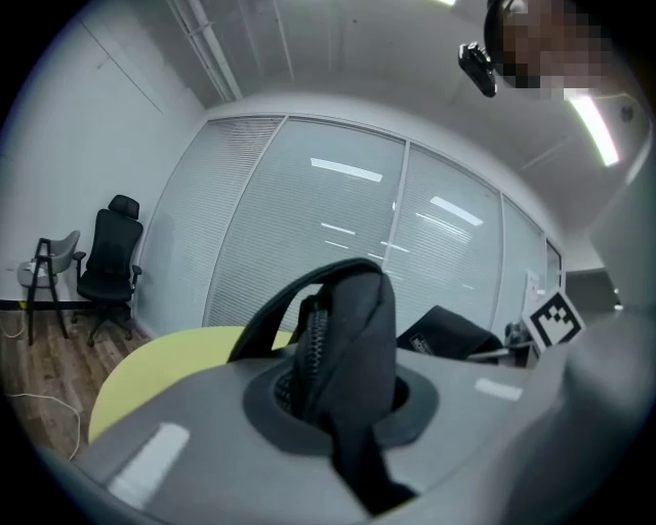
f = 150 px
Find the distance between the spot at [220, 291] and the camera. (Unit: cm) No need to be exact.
Its depth is about 92 centimeters.
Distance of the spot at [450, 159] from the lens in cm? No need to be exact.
Approximately 104 centimeters.
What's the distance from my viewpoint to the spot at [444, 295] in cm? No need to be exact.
Approximately 92 centimeters.
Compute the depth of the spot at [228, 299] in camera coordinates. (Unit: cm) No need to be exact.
I'd estimate 91 centimeters.
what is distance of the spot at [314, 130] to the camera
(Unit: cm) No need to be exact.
Depth: 110 centimeters.
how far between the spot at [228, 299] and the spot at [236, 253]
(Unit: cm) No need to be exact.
Estimated: 32 centimeters.
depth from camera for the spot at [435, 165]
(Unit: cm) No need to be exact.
I'd estimate 105 centimeters.
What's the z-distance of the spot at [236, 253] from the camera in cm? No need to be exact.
Close to 95 centimeters.
